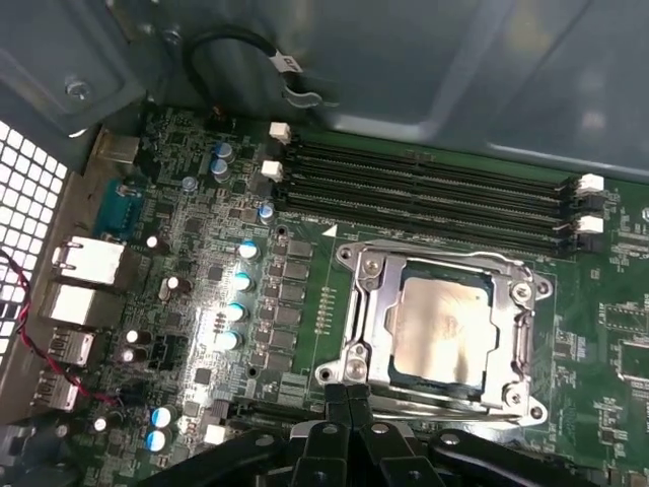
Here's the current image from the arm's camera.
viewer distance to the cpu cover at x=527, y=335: 178 mm
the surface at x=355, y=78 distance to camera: 172 mm
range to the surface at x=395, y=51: 152 mm
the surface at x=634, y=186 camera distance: 201 mm
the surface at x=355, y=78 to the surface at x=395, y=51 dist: 24 mm
